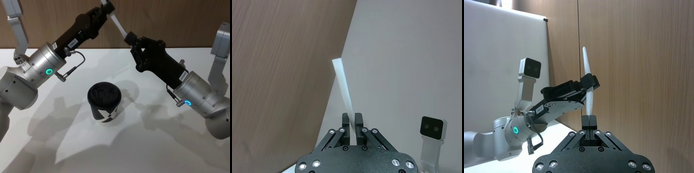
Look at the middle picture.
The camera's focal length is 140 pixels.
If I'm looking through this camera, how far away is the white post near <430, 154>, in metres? 0.289 metres
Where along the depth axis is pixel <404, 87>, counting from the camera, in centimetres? 70.3 centimetres
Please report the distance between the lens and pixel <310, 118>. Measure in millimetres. 643 millimetres
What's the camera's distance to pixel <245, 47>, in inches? 11.7 inches
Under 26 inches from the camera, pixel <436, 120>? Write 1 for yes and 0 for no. 1
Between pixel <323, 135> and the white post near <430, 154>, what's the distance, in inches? 23.2 inches
